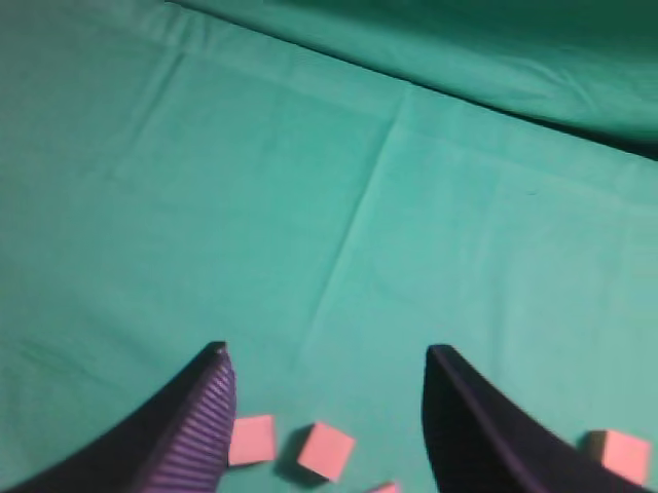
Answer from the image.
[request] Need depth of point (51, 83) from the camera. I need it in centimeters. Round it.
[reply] roughly 50 centimeters
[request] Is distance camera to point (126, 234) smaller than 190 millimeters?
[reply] no
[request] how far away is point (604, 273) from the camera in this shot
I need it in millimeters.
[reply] roughly 429 millimeters
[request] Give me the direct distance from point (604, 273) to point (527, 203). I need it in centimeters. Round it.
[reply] roughly 8 centimeters
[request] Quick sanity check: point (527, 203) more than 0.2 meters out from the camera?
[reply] yes
